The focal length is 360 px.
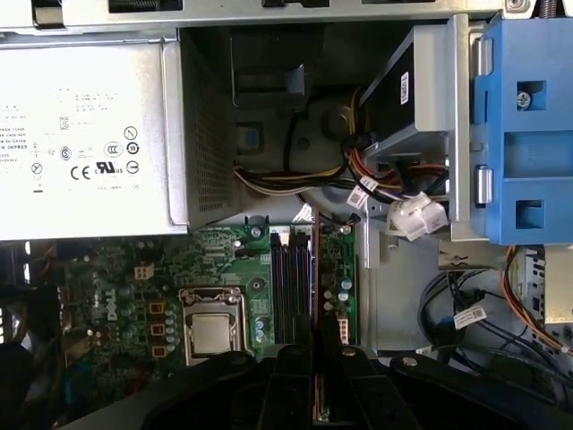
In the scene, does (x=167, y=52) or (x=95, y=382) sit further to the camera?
(x=95, y=382)

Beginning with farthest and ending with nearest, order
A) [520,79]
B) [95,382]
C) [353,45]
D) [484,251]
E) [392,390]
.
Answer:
1. [95,382]
2. [484,251]
3. [353,45]
4. [520,79]
5. [392,390]

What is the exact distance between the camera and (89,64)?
13.9 centimetres

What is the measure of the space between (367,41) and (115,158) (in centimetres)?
12.2

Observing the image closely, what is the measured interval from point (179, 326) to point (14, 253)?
12.8 cm

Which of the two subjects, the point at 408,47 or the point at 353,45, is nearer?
the point at 408,47

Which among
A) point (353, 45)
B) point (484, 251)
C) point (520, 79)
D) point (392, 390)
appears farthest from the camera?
point (484, 251)

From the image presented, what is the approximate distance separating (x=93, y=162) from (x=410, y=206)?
143mm

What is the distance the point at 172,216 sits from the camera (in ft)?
0.47

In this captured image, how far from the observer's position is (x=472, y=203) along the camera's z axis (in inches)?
5.51

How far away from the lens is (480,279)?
30.4 centimetres

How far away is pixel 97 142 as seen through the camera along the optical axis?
0.14m

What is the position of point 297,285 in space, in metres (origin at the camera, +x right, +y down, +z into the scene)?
(0.008, 0.053, 0.284)

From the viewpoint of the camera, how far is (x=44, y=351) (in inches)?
9.00

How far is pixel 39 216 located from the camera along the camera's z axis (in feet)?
0.47

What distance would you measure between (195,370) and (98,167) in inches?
3.61

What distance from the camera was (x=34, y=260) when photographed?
0.26 m

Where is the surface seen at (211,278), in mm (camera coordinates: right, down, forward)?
(-62, 49, 290)

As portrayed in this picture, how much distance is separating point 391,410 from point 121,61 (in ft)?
0.49

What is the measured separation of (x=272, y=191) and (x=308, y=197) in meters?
0.03

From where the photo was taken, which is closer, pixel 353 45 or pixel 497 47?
pixel 497 47

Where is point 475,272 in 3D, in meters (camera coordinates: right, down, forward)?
(0.163, 0.047, 0.304)

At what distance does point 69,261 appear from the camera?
0.28 m
